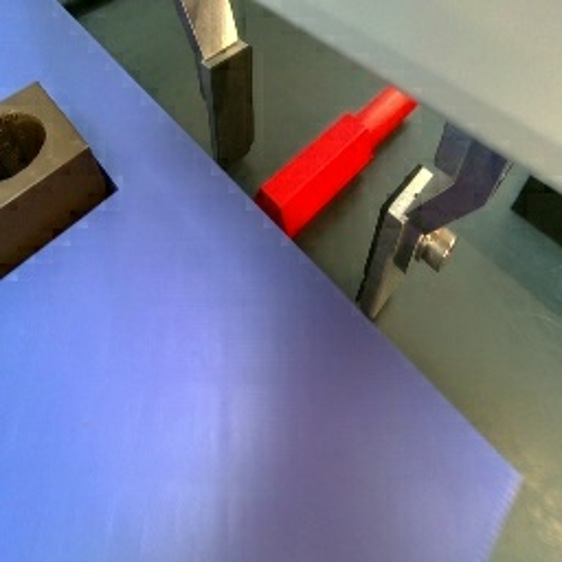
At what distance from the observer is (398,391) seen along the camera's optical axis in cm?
6.6

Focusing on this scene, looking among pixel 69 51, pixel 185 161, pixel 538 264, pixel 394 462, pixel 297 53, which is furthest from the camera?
pixel 297 53

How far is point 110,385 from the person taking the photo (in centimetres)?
6.7

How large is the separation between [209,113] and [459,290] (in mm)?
119

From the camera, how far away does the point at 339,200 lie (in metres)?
0.161

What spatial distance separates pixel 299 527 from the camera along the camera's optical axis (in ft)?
0.185

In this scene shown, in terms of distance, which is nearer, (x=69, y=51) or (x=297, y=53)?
(x=69, y=51)

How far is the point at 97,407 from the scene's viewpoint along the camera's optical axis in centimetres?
6.5

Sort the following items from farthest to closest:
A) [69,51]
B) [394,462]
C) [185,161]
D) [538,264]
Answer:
[538,264] > [69,51] > [185,161] > [394,462]

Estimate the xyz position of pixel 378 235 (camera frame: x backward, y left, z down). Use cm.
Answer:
(-10.6, -3.2, -1.1)

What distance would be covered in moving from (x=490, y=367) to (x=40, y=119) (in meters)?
0.155

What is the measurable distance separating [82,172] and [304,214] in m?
0.082

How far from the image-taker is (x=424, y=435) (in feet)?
0.205

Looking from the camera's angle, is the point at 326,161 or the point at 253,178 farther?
the point at 253,178

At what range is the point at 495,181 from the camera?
7.9 centimetres

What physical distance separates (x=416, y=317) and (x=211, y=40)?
0.113 meters

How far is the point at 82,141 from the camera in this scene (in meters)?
0.083

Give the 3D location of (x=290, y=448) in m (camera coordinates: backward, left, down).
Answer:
(-0.062, -0.003, 0.022)

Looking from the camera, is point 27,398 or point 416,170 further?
point 416,170

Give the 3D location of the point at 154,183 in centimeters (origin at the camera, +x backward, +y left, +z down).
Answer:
(-9.1, 3.2, -2.0)

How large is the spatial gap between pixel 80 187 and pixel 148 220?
0.059ft

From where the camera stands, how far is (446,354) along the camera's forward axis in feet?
0.420
